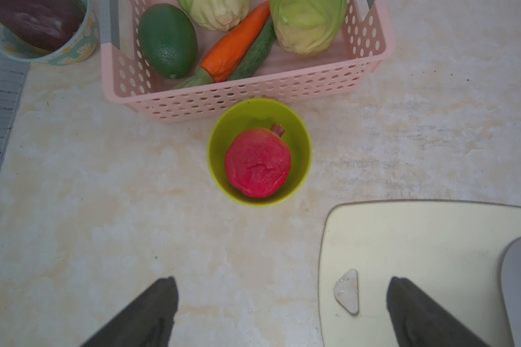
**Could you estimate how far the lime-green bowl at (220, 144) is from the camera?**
roughly 25.1 cm

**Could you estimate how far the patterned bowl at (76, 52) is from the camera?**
roughly 27.7 cm

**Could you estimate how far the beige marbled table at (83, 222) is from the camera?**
roughly 27.0 cm

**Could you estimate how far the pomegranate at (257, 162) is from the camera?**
roughly 21.5 cm

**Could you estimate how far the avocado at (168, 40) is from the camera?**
roughly 25.6 cm

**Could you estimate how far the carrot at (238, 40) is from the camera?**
roughly 28.7 cm

